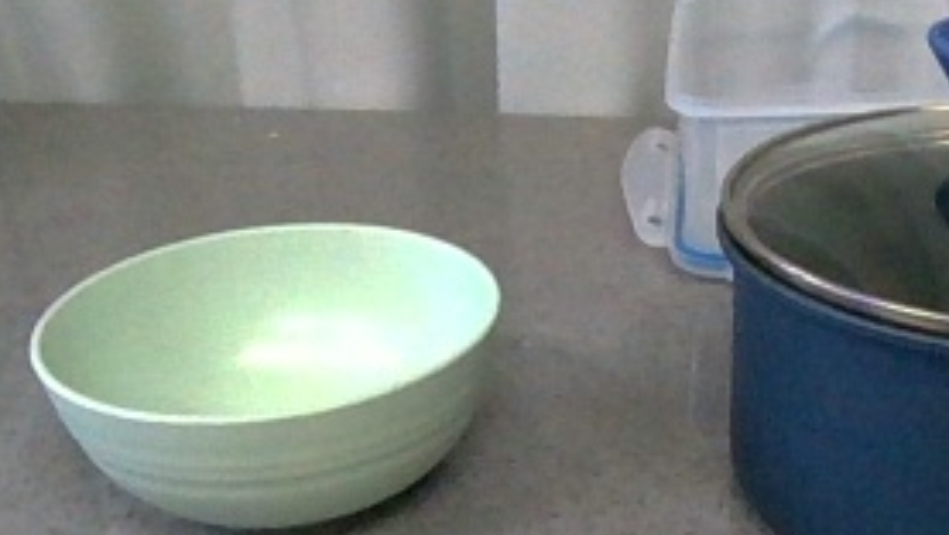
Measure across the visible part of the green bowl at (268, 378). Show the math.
Real span ≈ 12.2 cm
Edges: (39, 375), (484, 375)
Apparent span = 484 − 39 = 445 px
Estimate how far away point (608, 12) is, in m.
0.72
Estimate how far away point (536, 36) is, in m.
0.73
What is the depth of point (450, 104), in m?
0.78
